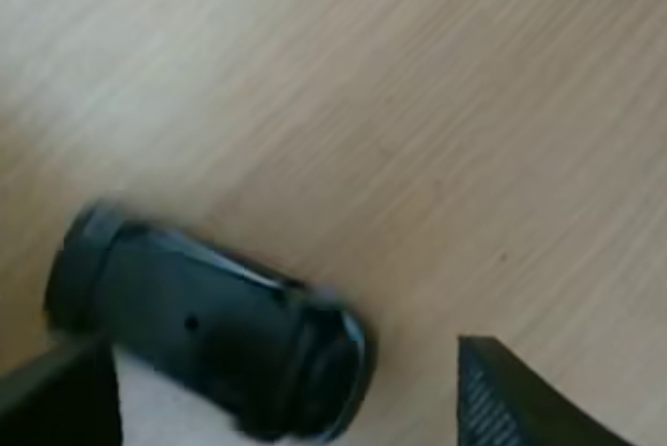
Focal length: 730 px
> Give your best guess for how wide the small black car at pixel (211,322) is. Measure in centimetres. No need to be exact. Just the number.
3
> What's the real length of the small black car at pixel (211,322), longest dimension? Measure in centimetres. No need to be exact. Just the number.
7
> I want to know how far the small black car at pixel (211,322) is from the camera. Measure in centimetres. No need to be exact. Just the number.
15
